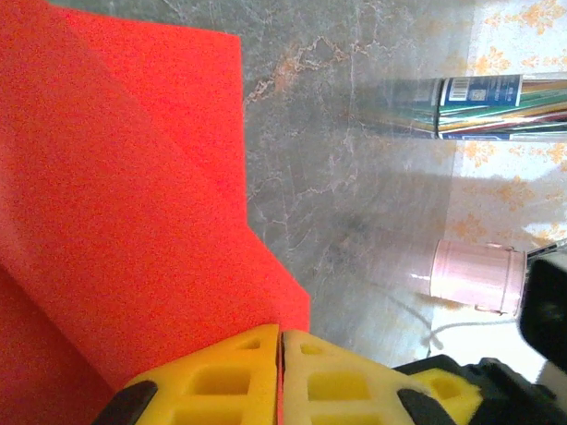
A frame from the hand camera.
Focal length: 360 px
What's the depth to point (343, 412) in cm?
Approx. 5.8 cm.
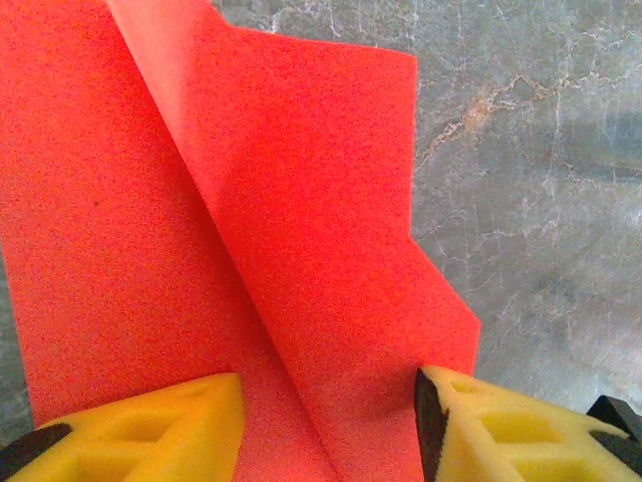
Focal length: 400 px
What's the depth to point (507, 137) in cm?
Approx. 14.8 cm.
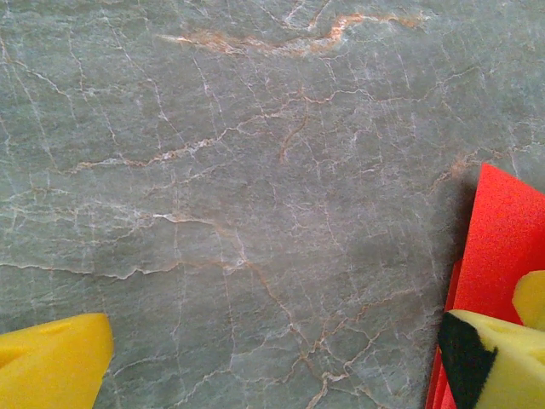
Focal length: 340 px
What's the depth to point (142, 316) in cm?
Approx. 12.3 cm.
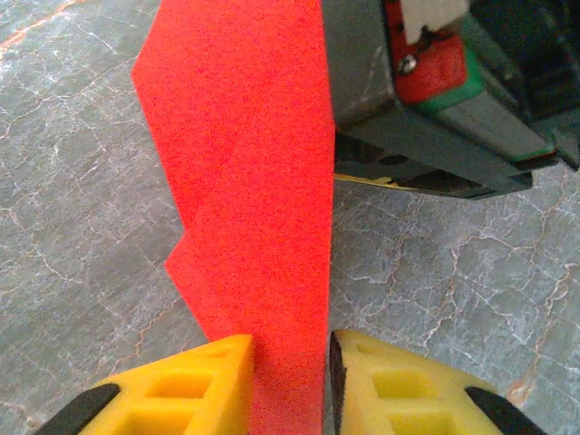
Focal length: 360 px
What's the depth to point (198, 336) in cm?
Approx. 12.3 cm.
